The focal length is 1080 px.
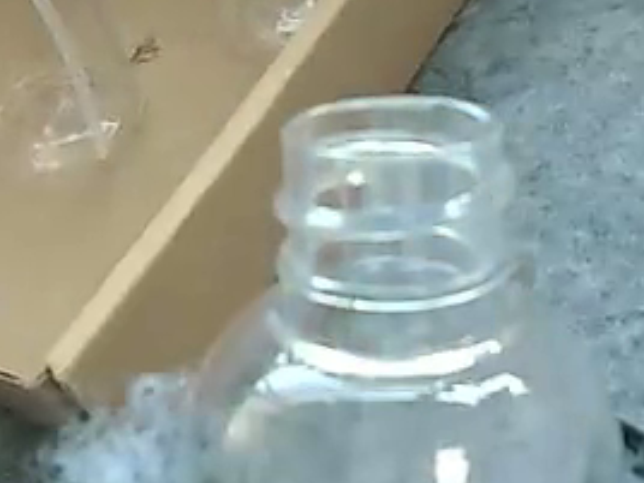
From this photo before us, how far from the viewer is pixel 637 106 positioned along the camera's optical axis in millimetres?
220

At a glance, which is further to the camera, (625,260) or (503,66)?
(503,66)

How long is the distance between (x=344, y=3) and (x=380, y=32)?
0.02 m

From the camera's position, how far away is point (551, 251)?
204mm

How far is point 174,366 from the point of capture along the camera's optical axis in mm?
190

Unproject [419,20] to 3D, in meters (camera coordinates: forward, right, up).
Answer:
(0.227, 0.020, 0.046)

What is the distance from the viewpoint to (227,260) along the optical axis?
0.627ft

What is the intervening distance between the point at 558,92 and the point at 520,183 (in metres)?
0.02

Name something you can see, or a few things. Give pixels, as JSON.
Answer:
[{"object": "uncapped bottle", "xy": [400, 416]}]

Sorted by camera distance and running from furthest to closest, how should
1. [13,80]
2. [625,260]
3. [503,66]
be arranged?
[13,80]
[503,66]
[625,260]

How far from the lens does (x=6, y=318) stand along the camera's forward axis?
225mm

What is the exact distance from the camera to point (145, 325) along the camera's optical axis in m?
0.18

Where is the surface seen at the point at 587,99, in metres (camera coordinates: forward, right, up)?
(0.224, 0.054, 0.029)

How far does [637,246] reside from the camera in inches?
7.89

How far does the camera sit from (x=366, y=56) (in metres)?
0.21

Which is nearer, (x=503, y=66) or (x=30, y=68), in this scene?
(x=503, y=66)

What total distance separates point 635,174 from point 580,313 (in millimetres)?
33

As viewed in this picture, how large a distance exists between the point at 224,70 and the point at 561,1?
7.7 cm
